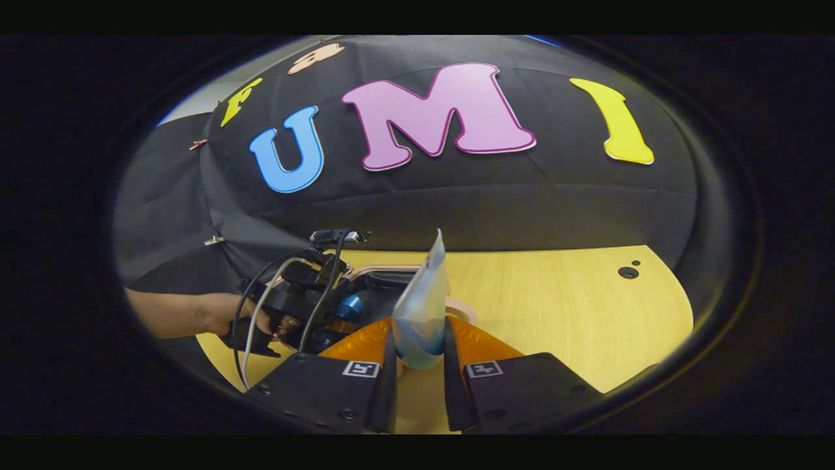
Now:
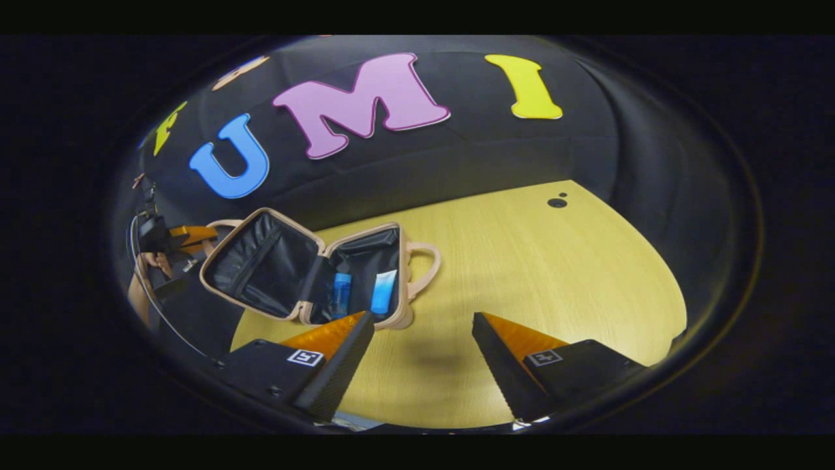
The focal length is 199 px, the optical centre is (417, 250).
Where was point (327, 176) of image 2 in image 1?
[378, 193]
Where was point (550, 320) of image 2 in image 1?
hidden
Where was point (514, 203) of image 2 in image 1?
[580, 267]
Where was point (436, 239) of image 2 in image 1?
[478, 292]
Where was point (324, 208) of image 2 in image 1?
[366, 229]
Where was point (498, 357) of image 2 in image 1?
on the gripper
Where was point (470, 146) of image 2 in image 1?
[547, 188]
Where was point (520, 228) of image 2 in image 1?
[583, 299]
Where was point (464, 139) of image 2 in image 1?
[541, 178]
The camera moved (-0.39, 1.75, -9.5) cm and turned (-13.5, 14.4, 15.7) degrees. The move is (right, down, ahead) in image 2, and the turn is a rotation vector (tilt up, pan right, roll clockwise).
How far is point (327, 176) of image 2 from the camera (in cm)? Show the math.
Same point in image 1: (378, 193)
Lens distortion: too large to triangulate
Depth ~ 47.3 cm
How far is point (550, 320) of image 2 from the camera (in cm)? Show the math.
Same point in image 1: hidden, so can't triangulate
Depth ~ 23.3 cm
